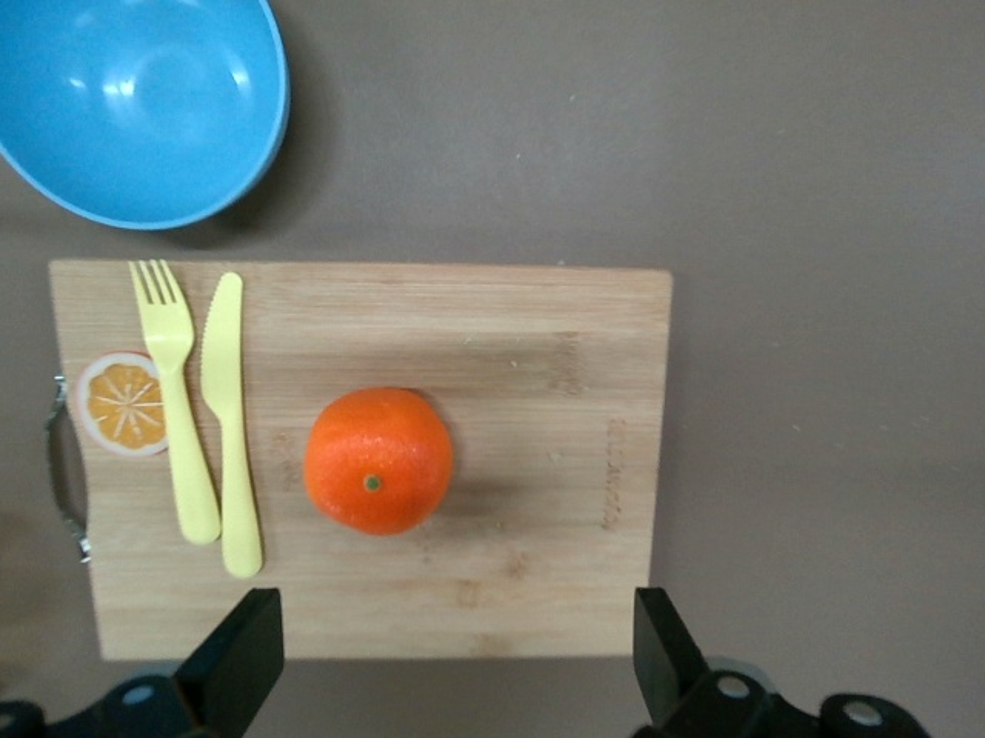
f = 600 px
Input: Determine the axial distance between the fingertips and the orange. I need it in meters. Leave out the unit.
Output: 0.116
Input: How much higher or lower than the tool line is the orange, as seen by the wrist camera in meters? Leave out the unit. Positive means down.
Output: -0.012
Input: Looking at the gripper, is the orange off to its left or its right?
Output: left
